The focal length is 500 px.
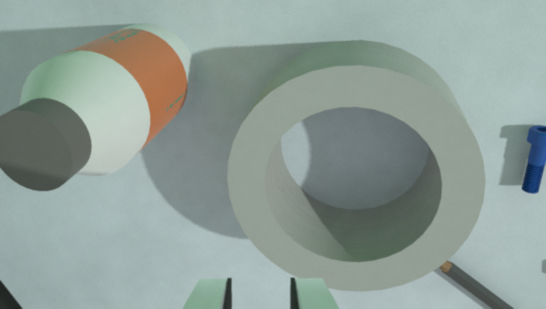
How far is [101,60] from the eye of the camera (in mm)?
190

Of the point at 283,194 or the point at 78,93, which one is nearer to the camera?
the point at 78,93

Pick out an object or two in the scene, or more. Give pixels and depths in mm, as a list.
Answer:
- bolt (535,159): 236 mm
- bottle (95,106): 179 mm

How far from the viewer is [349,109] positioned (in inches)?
9.88

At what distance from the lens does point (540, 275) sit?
0.890 ft

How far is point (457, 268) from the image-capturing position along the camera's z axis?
0.272 metres

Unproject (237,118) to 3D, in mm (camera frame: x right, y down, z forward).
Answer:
(-19, -19, 263)

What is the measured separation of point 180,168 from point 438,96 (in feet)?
0.492

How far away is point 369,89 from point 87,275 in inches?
9.21

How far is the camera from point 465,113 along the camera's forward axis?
242 millimetres

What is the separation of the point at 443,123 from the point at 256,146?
0.254 ft

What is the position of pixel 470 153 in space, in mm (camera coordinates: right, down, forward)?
(79, 0, 200)

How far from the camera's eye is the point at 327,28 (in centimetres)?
23.6

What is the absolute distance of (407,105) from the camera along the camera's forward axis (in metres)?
0.196

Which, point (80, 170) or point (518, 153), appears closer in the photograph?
point (80, 170)

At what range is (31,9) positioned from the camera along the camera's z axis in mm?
258

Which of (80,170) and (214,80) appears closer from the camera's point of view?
(80,170)

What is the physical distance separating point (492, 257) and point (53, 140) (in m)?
0.229
